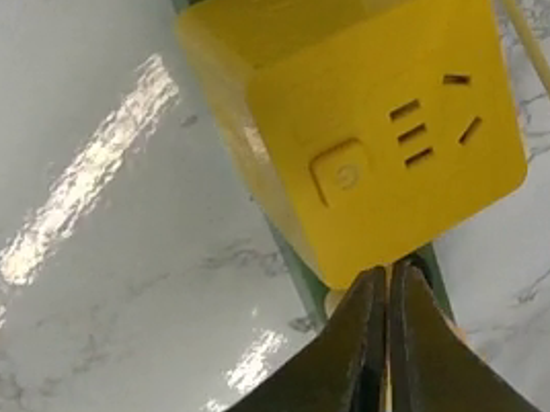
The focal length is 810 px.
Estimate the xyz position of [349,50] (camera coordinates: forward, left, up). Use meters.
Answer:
(0.163, -0.015, 0.032)

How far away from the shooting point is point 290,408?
0.084 m

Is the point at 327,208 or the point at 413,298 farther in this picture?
the point at 327,208

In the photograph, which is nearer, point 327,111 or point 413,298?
point 413,298

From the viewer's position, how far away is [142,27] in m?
0.241

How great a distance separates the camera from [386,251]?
0.621ft

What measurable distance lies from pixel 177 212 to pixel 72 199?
0.033 metres

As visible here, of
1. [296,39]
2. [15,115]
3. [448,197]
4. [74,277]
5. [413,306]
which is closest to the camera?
[413,306]

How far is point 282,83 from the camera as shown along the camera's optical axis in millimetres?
161

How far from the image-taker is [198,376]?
0.301m

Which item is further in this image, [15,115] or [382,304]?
[15,115]

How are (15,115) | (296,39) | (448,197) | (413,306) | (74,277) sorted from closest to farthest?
(413,306), (296,39), (448,197), (15,115), (74,277)

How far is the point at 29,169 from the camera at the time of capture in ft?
0.815

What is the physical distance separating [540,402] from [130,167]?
0.763 feet

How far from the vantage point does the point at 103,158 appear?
25.4 centimetres

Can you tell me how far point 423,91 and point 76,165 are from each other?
121mm

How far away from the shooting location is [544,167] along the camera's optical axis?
0.312m

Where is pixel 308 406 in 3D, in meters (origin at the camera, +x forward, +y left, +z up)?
(0.085, -0.004, -0.021)

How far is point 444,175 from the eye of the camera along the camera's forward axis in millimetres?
185

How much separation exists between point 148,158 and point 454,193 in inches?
4.24

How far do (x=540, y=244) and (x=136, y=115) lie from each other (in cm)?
17.7

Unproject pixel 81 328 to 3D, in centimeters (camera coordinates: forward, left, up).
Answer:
(27.7, 6.2, -4.0)

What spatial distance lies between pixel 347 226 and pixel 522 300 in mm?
186
